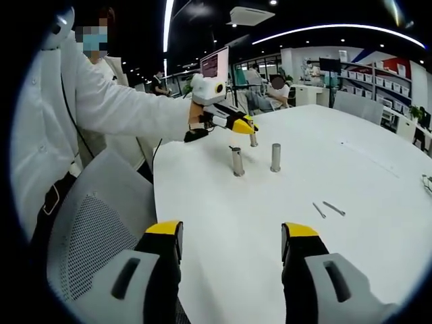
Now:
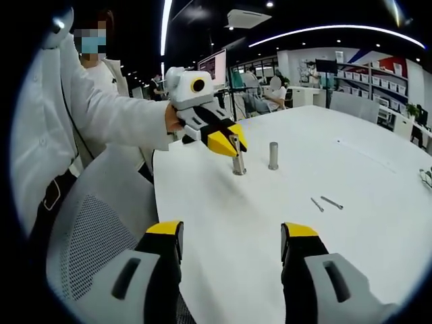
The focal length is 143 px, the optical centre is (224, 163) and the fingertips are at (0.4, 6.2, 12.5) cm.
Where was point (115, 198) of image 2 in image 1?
[114, 198]
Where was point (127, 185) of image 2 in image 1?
[127, 185]
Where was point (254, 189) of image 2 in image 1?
[256, 191]
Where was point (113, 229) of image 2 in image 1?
[113, 229]
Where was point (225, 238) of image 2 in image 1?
[225, 241]
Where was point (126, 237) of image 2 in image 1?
[125, 237]
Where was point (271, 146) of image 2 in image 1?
[273, 148]
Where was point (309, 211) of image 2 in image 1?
[311, 216]
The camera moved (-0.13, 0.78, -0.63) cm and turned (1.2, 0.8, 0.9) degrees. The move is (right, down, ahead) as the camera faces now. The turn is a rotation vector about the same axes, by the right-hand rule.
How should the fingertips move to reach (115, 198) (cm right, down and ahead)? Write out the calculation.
In image 1: (114, 198)
Lens distortion: too large to triangulate
Depth ≈ 21.7 cm
Right of the camera ≈ -21.7 cm
Down from the camera ≈ 6.9 cm
From the fingertips = (right, down, depth) - fingertips = (-21.7, 6.9, 21.7) - (0.4, 6.2, 12.5) = (-22.1, 0.7, 9.2) cm
Would the fingertips close on that exact spot? no
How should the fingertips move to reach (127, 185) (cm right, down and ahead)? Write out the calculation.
In image 1: (127, 185)
Lens distortion: too large to triangulate
Depth ≈ 27.2 cm
Right of the camera ≈ -22.2 cm
Down from the camera ≈ 5.2 cm
From the fingertips = (right, down, depth) - fingertips = (-22.2, 5.2, 27.2) - (0.4, 6.2, 12.5) = (-22.6, -1.0, 14.7) cm
Would the fingertips close on that exact spot? no
